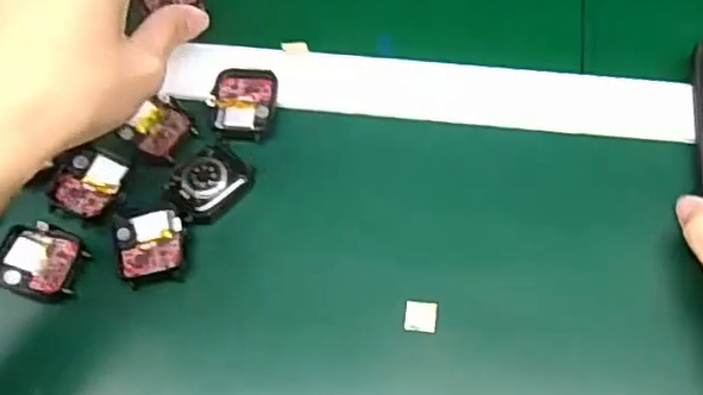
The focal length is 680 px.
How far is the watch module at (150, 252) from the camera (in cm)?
36.6
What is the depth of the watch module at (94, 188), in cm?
37.8
